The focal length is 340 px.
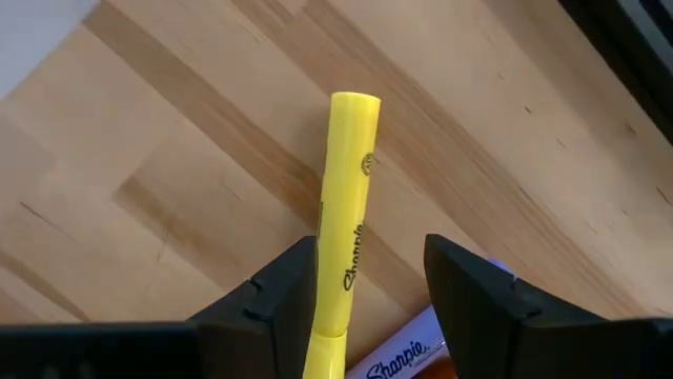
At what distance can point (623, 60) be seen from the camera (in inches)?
5.44

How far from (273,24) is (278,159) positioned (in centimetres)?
5.1

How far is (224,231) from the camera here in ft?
0.446

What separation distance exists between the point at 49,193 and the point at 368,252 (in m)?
0.125

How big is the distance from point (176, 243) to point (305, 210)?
5.3 cm

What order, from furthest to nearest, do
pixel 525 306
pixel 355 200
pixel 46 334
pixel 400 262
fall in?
pixel 400 262
pixel 355 200
pixel 525 306
pixel 46 334

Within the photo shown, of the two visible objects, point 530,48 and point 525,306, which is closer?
point 525,306

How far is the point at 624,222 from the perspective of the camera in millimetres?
157

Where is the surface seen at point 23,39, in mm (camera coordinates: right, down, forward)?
(-104, -49, 110)

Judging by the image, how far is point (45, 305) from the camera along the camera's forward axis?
0.131 meters

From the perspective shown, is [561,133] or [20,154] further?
[561,133]

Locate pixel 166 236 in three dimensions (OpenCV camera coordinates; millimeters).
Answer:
(-70, 19, 133)

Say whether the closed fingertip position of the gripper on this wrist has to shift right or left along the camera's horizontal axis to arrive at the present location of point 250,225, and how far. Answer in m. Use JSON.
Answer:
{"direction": "left", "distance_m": 0.048}

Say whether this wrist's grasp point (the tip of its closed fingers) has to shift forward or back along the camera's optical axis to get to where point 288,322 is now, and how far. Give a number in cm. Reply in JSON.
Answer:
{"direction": "back", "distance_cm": 4.0}

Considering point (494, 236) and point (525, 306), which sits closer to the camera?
point (525, 306)

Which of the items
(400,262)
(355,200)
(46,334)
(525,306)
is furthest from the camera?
(400,262)

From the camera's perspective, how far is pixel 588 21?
0.137 m

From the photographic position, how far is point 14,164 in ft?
0.404

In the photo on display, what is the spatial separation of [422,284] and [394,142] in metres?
0.064

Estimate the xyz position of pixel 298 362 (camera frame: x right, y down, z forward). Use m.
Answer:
(-0.011, 0.040, 0.078)

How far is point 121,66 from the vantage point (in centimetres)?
12.3

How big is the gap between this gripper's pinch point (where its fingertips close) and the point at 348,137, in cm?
3.8

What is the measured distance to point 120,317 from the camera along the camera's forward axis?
135mm

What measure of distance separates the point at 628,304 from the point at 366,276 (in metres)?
0.132

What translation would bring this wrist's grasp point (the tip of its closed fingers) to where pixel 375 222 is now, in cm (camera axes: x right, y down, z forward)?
(0.3, -0.4, 3.4)

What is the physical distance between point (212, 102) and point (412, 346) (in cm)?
12.6

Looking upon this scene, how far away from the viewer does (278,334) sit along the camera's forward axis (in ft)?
0.205
